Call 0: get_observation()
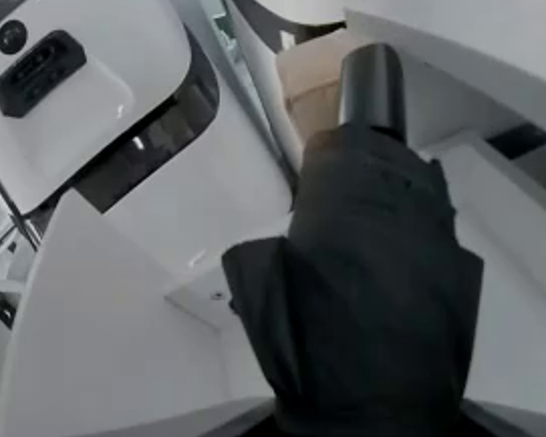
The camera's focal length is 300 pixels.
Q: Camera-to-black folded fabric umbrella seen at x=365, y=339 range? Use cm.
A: 7.7
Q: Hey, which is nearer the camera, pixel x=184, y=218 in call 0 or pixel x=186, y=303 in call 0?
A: pixel x=186, y=303 in call 0
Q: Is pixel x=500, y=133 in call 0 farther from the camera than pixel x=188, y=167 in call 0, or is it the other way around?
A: pixel x=188, y=167 in call 0
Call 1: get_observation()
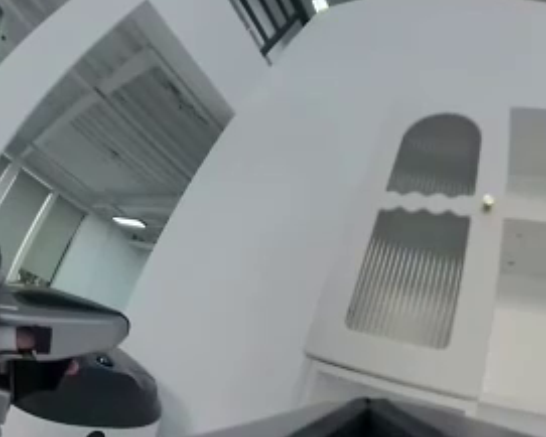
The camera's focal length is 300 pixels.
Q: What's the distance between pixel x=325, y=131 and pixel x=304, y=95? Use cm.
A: 40.4
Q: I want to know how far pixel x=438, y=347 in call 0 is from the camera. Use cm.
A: 7.4
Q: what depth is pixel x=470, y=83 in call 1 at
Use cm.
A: 99.8
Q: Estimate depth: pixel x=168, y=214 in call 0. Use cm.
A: 67.8
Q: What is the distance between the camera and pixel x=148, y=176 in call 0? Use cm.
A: 63.1
